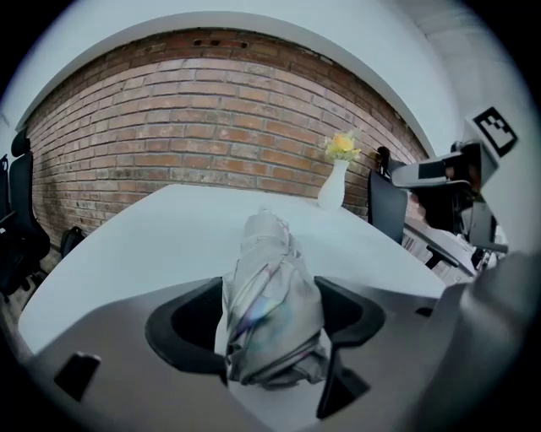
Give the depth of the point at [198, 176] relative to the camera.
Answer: 47 centimetres
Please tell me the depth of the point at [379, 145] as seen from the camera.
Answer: 57 centimetres
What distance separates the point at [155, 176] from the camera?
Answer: 42 centimetres
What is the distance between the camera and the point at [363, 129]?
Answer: 51 centimetres
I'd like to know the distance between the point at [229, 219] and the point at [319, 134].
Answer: 53 centimetres
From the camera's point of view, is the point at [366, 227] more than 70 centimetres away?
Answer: no
